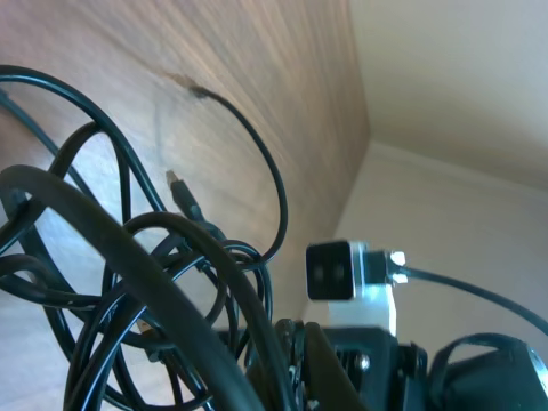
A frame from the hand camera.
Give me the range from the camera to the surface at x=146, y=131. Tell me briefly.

Roughly 267 mm from the viewpoint.

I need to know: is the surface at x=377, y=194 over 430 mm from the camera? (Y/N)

Y

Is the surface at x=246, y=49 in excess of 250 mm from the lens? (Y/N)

Y

